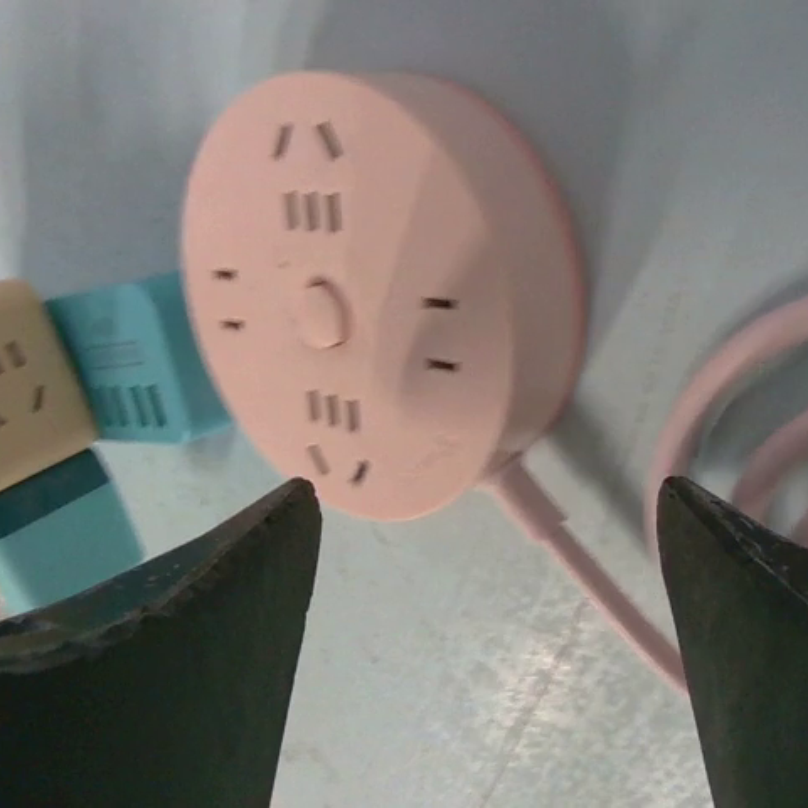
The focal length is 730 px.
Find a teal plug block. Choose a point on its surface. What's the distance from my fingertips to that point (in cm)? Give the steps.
Where the fingertips would meet: pixel (485, 492), depth ≈ 14.9 cm
Teal plug block: pixel (123, 324), depth ≈ 20.6 cm
Ahead = object depth - fingertip depth = 20.6 - 14.9 = 5.7 cm
Right of the fingertips ≈ -10.4 cm
Down from the fingertips ≈ -4.1 cm
Straight-line distance = √(ahead² + right² + down²) = √(5.7² + (-10.4)² + (-4.1)²) = 12.5 cm
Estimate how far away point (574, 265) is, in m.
0.151
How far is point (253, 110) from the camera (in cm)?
15.3
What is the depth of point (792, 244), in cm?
12.9
